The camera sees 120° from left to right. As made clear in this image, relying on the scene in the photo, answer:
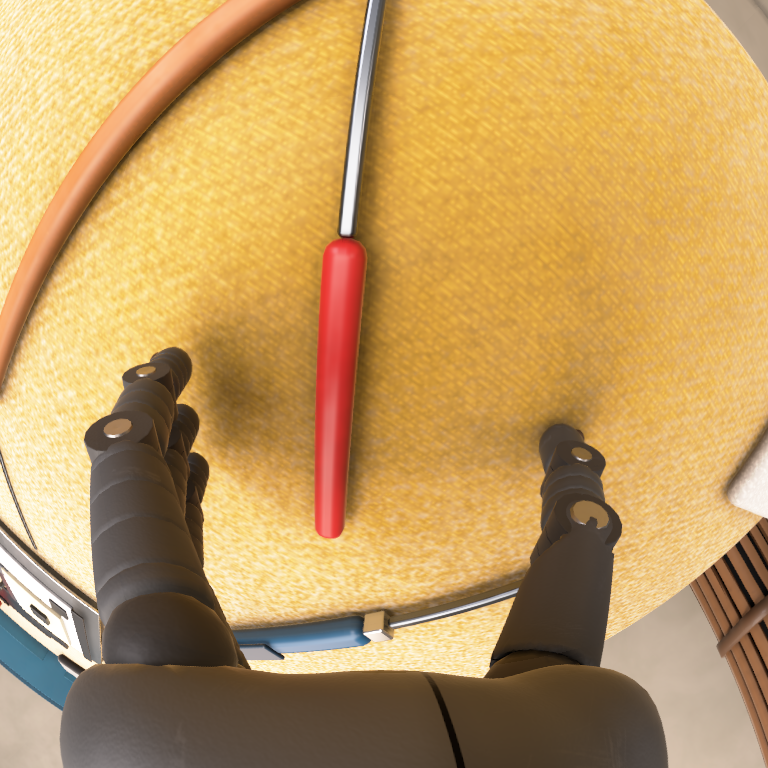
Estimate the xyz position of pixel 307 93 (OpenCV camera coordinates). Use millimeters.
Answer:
(-25, -96, 93)

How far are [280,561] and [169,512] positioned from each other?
16.1 centimetres

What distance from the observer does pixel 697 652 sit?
2.935 feet

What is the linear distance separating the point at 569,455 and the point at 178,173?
0.566 ft

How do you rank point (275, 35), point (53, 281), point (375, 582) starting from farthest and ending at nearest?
point (375, 582), point (53, 281), point (275, 35)

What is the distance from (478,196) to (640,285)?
7.1 cm

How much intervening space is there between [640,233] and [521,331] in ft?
0.201

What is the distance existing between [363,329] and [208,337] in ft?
0.204

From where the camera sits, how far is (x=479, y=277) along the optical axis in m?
0.118

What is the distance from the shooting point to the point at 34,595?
11.39 inches

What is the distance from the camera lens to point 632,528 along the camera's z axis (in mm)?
166

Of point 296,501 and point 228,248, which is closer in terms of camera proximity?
point 228,248

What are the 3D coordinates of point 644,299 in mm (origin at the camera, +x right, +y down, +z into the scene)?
(100, -33, 114)

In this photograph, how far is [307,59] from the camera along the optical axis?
88mm

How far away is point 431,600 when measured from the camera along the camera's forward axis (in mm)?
197

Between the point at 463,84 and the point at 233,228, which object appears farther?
the point at 233,228

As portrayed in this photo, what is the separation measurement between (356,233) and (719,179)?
151 mm

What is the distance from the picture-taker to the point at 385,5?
0.072 metres

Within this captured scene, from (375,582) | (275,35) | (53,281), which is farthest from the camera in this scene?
(375,582)

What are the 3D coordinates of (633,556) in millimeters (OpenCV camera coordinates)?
(157, 109, 177)

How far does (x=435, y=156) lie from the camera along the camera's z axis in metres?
0.101

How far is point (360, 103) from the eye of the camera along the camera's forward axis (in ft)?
0.286

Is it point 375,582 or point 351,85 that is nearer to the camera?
point 351,85
